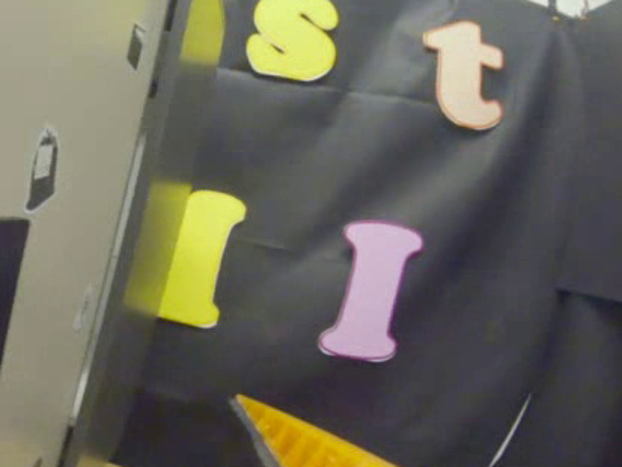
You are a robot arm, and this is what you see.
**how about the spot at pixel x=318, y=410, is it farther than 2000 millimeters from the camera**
No

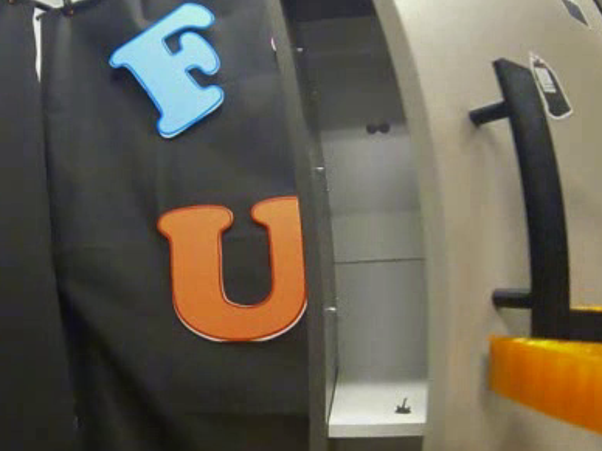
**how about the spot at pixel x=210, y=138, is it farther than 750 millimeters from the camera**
Yes

